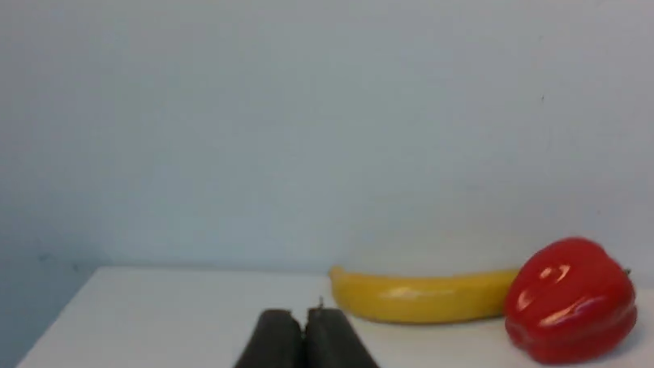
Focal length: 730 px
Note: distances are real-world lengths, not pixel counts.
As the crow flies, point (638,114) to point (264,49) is 26.8 cm.
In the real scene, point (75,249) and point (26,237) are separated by 4.5 cm, point to point.
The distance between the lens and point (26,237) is 63.6 cm.
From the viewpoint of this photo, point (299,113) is 55.4 cm away.
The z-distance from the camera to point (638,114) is 52.9 cm.
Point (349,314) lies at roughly 55.8 cm from the camera.
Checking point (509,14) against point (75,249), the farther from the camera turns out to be point (75,249).
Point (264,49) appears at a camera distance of 53.3 cm.
